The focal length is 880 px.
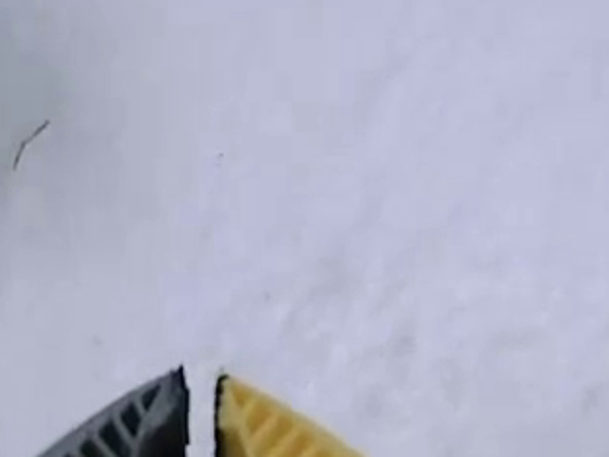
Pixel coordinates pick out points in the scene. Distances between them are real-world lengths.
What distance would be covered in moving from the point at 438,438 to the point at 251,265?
0.203ft

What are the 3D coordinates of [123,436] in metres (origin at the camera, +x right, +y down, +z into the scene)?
(-0.023, 0.027, 0.112)

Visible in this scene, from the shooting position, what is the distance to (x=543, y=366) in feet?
0.725

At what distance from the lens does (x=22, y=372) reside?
0.202 meters

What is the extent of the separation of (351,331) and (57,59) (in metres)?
0.100

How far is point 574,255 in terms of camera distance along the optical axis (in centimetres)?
22.8

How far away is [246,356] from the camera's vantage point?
0.210m

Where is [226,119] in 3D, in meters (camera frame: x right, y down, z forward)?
(-0.020, -0.027, 0.221)

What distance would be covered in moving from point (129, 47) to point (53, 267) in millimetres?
59

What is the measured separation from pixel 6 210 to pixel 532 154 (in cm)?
13.3

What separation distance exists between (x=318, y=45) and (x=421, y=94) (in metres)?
0.030

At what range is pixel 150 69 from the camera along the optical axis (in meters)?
0.221

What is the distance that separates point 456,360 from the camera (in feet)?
0.716

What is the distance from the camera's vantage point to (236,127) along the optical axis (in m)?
0.222

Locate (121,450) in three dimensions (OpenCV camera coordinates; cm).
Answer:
(-2.3, 2.8, 11.1)

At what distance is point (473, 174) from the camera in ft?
0.749

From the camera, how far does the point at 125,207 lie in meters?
0.213

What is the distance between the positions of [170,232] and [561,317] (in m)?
0.100
